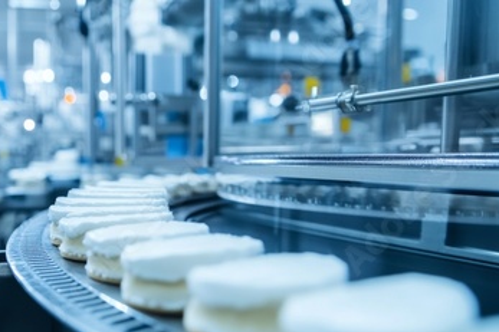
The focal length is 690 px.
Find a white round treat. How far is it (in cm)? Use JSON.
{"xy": [381, 319], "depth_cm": 25.2}
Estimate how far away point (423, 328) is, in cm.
24.6
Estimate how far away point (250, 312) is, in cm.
29.7
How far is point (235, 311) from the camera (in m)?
0.300
